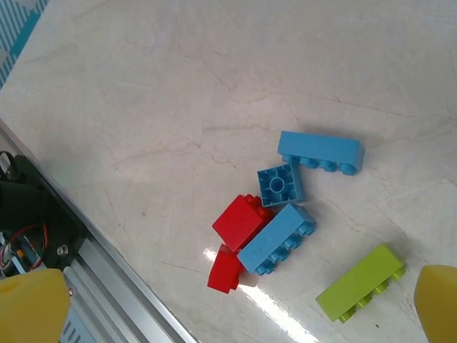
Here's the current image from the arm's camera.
<question>If columns are counted from the image's left edge, is the light blue brick at [281, 183]'s column number minus the lime green brick at [366, 281]'s positive or negative?</question>
<answer>Negative.</answer>
<question>To slide the light blue brick at [281, 183] horizontally in the image until it touches the lime green brick at [366, 281], which way does the light blue brick at [281, 183] move, left or right?</question>
<answer>Right.</answer>
